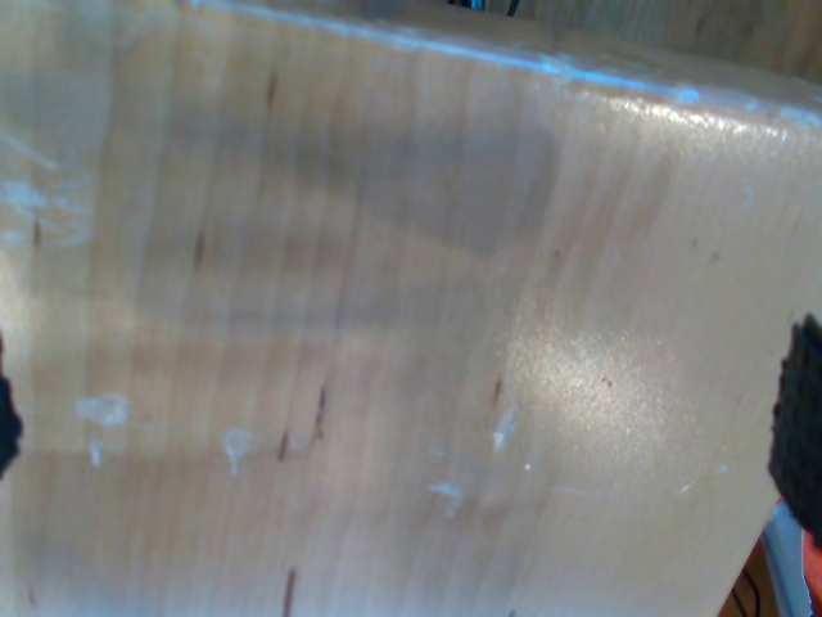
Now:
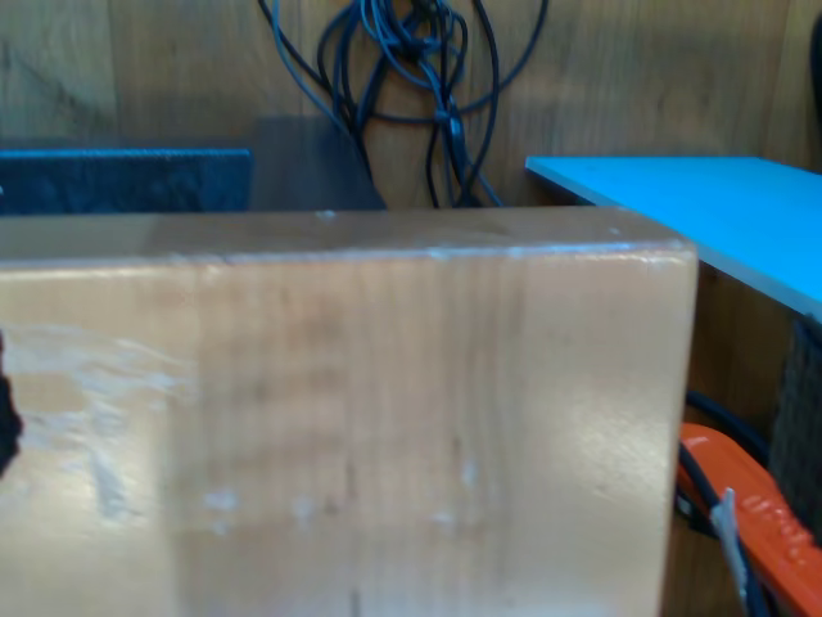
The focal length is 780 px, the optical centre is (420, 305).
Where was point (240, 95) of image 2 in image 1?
out of view
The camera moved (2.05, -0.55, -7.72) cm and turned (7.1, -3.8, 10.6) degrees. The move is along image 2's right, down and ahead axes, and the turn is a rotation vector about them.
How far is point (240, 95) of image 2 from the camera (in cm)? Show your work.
In image 1: out of view, so can't triangulate
Estimated depth ≈ 43.5 cm
